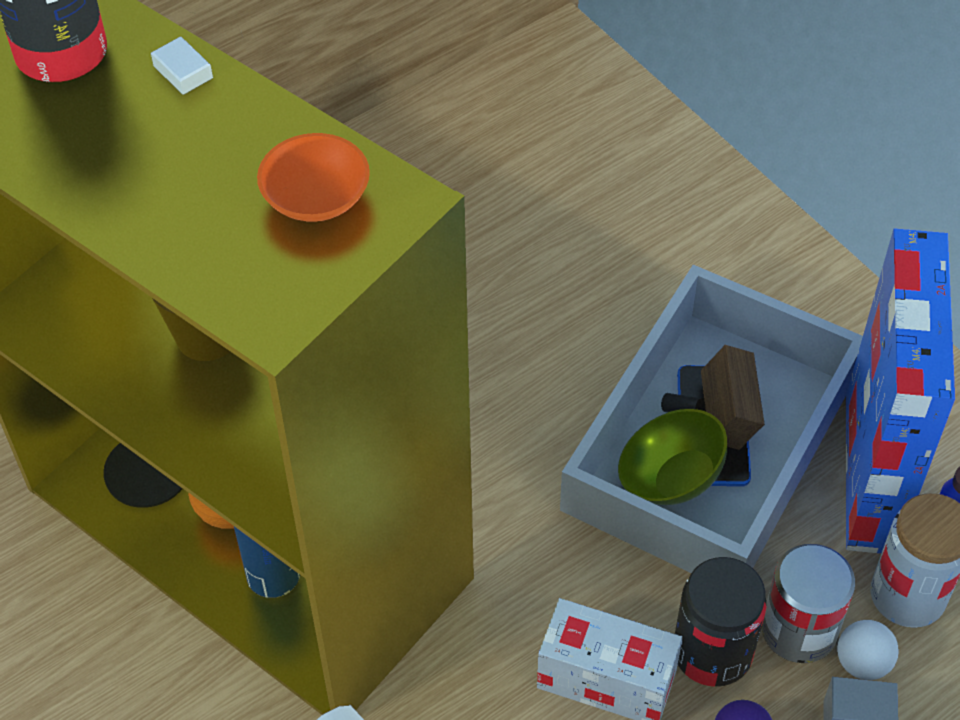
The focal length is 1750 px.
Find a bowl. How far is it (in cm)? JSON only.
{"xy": [313, 176], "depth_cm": 128.1}
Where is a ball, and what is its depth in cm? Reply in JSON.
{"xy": [867, 650], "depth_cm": 163.9}
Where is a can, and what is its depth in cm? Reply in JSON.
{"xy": [807, 603], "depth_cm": 160.5}
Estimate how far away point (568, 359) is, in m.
1.902
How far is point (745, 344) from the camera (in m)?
1.908
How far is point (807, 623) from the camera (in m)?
1.619
